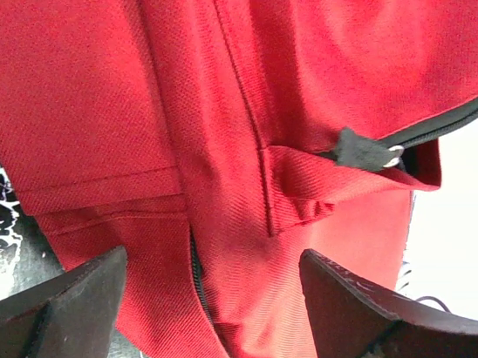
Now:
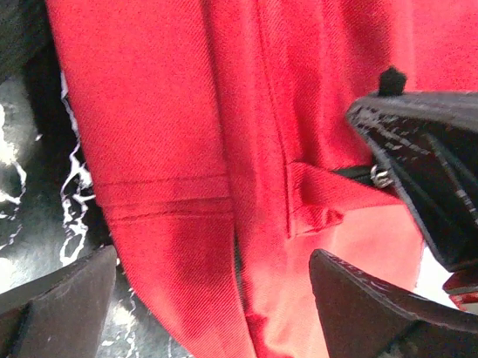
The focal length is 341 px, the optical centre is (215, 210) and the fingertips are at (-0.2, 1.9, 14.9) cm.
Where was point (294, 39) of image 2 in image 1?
out of view
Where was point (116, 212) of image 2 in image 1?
[51, 219]
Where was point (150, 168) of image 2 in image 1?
[83, 166]
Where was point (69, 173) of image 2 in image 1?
out of view
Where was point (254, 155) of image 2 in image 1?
[212, 140]
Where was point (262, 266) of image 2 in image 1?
[230, 269]
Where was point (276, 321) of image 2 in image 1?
[254, 326]
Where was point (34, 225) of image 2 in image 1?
out of view
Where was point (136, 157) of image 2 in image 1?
[63, 155]
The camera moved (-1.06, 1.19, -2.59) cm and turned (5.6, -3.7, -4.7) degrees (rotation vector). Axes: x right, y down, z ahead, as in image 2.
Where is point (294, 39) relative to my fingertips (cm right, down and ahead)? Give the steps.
Match in image 1: out of view, so can't triangulate
Depth ≈ 14.6 cm
Right of the camera = (x - centre x) · depth / focal length = (294 - 215) · 14.6 / 341 = 3.4 cm
Down from the camera = (y - centre y) · depth / focal length = (39 - 210) · 14.6 / 341 = -7.3 cm
From the fingertips = (right, down, depth) - fingertips = (3.4, -7.3, 14.6) - (-0.2, 1.9, 14.9) = (3.6, -9.2, -0.3) cm
Between the fingers? no
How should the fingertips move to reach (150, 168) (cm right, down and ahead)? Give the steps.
Match in image 1: (83, 166)
Lens distortion: small
Without the rotation = (83, 166) rotated by (-5.6, 3.7, 4.7) degrees = (111, 191)
Parallax in x = 111 - 150 = -39 px
Pixels from centre = 111 - 215 = -104 px
Depth = (focal length · move right - pixels from centre · move ahead) / parallax = (341 · (-1.06) - (-104) · (-2.59)) / (-39) = (-361.46 - 269.36) / (-39) = -630.82 / (-39) = 16.2 cm
Right of the camera = (x - centre x) · depth / focal length = (150 - 215) · 16.2 / 341 = -3.1 cm
Down from the camera = (y - centre y) · depth / focal length = (168 - 210) · 16.2 / 341 = -2.0 cm
From the fingertips = (right, down, depth) - fingertips = (-3.1, -2.0, 16.2) - (-0.2, 1.9, 14.9) = (-2.9, -3.9, 1.3) cm
Between the fingers? no
